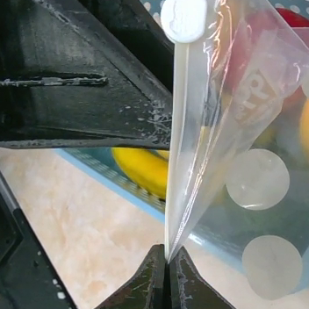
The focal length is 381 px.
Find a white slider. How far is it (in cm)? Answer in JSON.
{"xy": [184, 13], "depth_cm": 12.0}
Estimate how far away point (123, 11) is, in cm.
14.3
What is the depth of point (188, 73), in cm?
12.8
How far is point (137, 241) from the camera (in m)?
0.36
